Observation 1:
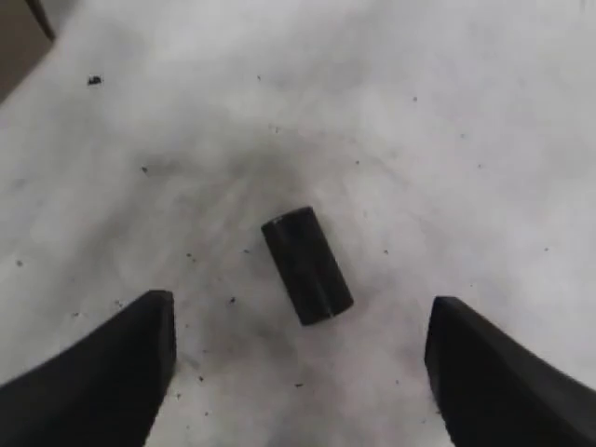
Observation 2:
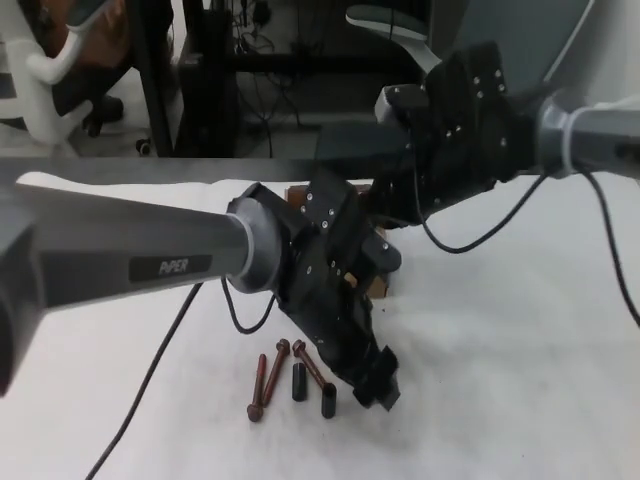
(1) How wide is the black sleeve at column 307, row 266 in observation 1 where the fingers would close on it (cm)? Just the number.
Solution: 1.8
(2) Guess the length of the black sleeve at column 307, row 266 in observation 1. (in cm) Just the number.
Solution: 3.5
